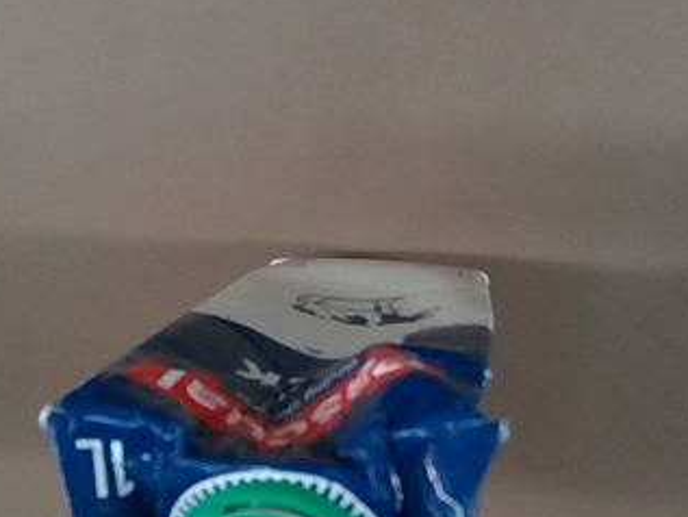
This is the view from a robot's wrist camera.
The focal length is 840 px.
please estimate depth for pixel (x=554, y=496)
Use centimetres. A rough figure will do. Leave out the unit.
36
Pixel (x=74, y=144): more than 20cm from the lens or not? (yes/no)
Yes.
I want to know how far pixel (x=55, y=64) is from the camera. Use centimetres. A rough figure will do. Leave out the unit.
32
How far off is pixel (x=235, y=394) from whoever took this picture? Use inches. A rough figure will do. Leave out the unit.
5
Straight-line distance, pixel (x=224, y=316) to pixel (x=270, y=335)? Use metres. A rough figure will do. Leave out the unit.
0.02
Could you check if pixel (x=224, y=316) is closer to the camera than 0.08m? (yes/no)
No.
